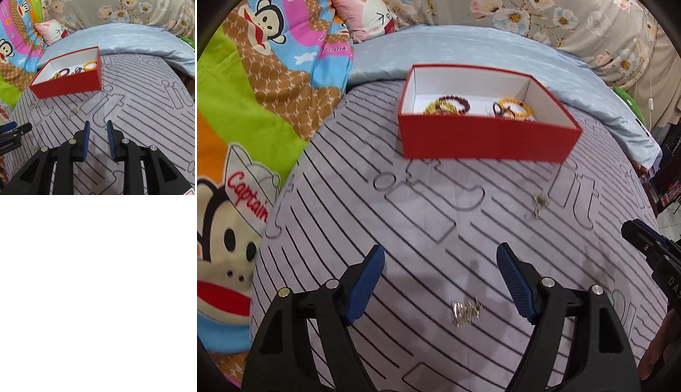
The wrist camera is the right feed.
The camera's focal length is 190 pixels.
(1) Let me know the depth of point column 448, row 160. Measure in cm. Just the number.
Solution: 22.3
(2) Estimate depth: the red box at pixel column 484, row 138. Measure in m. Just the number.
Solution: 0.195
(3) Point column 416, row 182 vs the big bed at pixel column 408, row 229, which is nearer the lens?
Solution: big bed at pixel column 408, row 229
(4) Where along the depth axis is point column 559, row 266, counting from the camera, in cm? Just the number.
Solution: 15.4
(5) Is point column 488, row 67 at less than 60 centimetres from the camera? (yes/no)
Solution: yes
